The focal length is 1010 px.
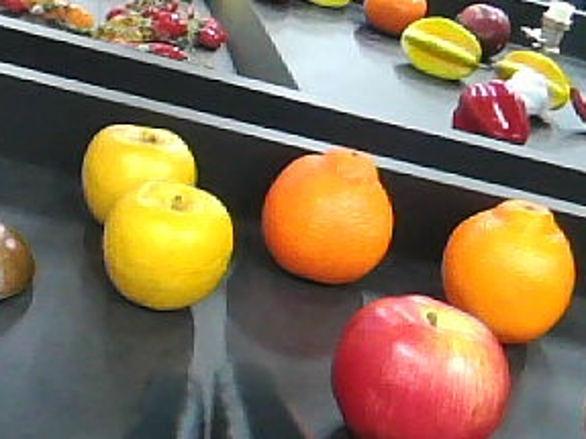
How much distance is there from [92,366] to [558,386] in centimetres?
32.6

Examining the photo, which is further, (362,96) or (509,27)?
(509,27)

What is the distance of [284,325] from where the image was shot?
2.210 feet

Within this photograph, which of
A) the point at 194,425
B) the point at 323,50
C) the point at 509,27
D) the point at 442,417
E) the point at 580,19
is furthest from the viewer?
the point at 580,19

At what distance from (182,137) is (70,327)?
220 mm

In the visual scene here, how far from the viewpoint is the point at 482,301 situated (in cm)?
71.2

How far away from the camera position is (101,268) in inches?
26.31

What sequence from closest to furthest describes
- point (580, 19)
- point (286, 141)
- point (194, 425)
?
1. point (194, 425)
2. point (286, 141)
3. point (580, 19)

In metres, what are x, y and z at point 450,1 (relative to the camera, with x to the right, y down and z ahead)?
(0.235, -0.329, 1.534)

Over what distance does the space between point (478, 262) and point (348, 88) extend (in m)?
0.49

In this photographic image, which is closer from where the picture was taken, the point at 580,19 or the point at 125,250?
the point at 125,250

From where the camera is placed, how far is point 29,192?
0.73 meters

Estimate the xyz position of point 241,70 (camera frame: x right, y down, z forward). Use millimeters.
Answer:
(-56, -165, 1113)

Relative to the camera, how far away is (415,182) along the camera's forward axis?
31.27 inches

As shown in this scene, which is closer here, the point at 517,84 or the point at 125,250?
the point at 125,250

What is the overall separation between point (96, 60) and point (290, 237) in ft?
0.86

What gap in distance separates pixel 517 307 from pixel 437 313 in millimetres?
154

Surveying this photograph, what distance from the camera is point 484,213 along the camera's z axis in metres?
0.74

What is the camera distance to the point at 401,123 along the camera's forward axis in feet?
2.95

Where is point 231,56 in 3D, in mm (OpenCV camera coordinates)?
(-71, -189, 1161)

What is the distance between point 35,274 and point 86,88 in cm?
18.3

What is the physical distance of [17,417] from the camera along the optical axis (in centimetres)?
50.9

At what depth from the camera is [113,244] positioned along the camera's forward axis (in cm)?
62.2
